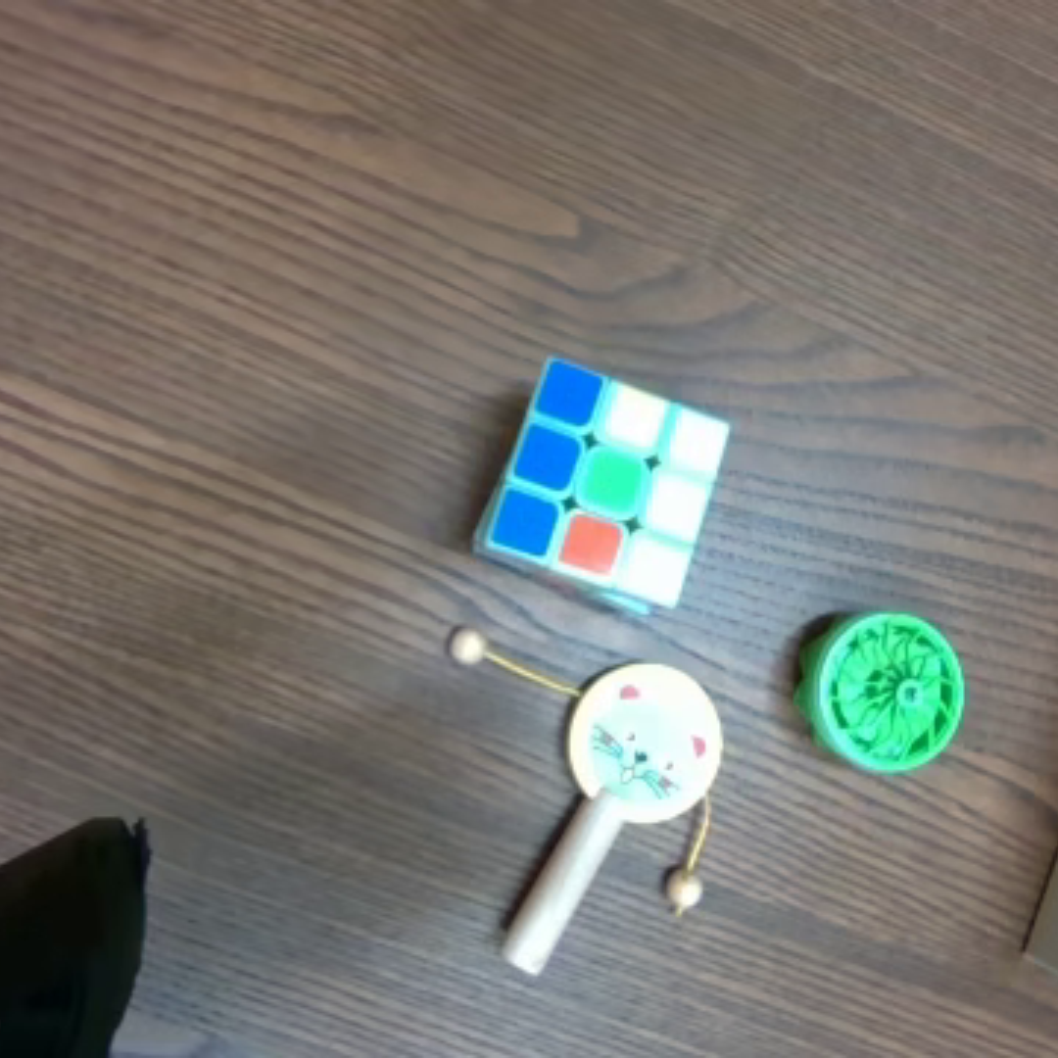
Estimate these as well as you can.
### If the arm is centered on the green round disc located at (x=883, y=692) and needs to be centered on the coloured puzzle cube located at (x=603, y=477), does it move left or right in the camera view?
left

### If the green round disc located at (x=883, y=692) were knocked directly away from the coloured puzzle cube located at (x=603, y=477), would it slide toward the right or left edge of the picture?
right

